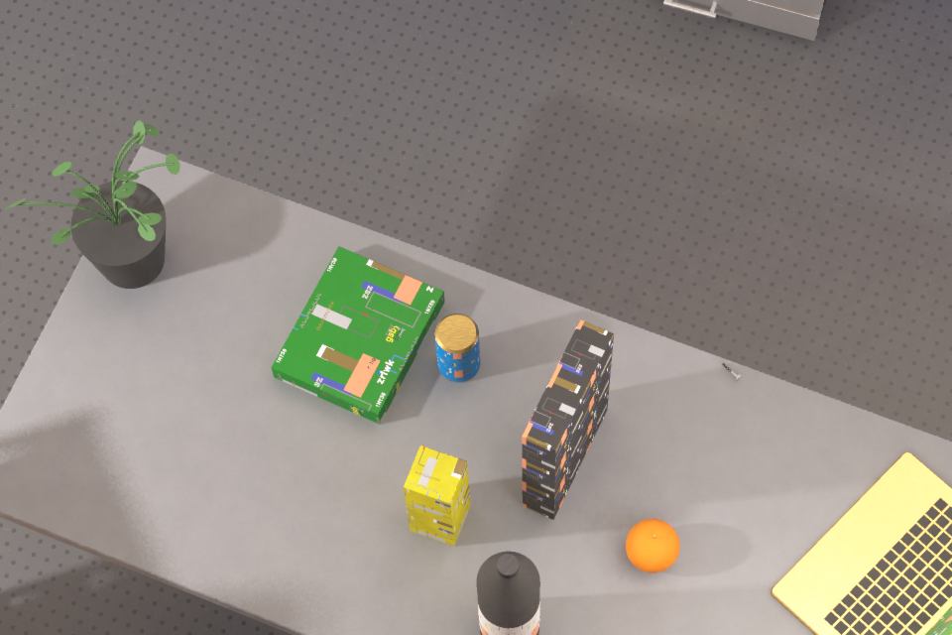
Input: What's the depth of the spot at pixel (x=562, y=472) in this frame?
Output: 10.5 feet
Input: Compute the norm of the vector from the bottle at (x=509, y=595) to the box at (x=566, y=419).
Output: 0.8 feet
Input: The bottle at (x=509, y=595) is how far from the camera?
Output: 9.9 feet
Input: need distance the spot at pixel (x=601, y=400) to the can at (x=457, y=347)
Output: 0.8 feet
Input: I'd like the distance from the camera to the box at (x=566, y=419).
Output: 10.1 feet
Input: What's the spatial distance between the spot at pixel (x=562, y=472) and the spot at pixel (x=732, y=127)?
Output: 4.4 feet
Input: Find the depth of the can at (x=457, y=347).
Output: 10.9 feet
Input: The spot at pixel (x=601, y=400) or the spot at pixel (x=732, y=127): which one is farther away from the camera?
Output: the spot at pixel (x=732, y=127)
